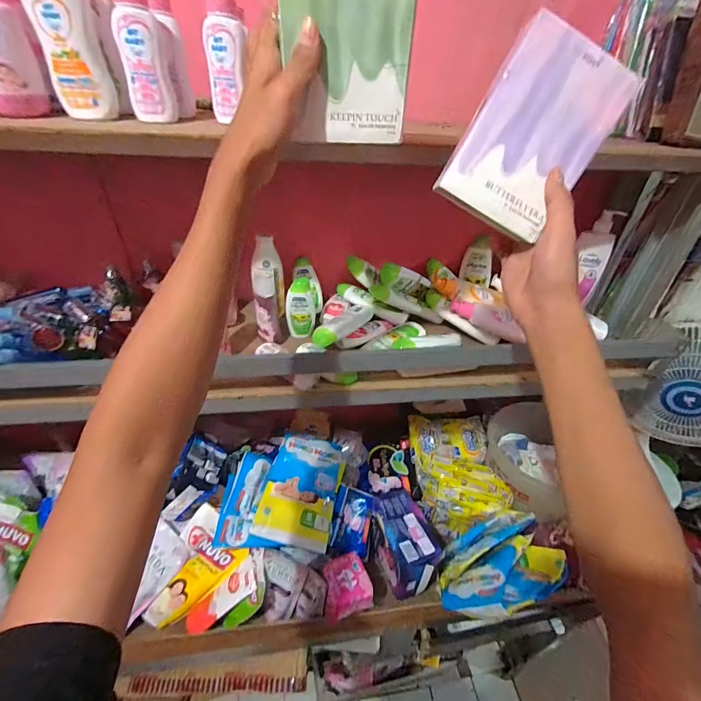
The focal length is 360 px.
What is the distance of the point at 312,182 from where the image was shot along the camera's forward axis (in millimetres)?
789

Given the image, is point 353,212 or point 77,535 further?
point 353,212

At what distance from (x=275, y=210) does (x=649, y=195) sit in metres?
0.77

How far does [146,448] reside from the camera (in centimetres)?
25.7

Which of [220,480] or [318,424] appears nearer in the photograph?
[220,480]

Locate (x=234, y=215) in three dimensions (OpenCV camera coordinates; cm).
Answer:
(-9.7, -11.4, 30.1)

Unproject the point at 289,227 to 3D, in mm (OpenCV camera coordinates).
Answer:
(-141, -285, 824)

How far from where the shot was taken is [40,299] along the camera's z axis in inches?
25.63

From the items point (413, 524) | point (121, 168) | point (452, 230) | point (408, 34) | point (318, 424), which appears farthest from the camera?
point (318, 424)

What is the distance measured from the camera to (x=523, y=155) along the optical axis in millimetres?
321

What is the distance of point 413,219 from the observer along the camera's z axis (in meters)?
0.82

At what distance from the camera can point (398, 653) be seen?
3.297 ft

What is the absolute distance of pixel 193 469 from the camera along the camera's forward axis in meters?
0.69

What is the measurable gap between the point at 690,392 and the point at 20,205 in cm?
150.9

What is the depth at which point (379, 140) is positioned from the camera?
335 millimetres

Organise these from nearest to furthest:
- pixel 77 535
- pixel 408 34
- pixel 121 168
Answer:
1. pixel 77 535
2. pixel 408 34
3. pixel 121 168

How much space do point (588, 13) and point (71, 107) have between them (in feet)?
2.55

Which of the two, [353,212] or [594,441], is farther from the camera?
[353,212]

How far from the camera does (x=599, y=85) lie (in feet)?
1.00

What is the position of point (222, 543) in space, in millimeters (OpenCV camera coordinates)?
(-236, 358, 661)

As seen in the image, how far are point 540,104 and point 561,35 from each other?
0.05 m

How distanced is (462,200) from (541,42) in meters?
0.13

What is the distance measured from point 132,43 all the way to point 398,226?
1.867ft
